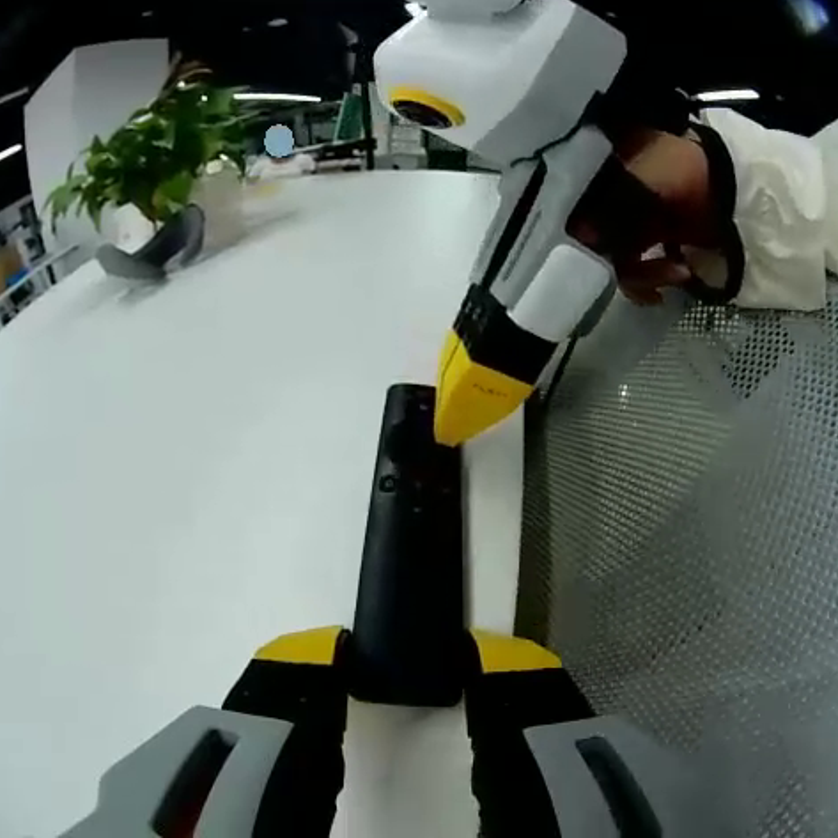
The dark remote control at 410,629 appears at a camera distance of 10.9 cm.
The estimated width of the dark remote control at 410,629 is 3.6 cm.
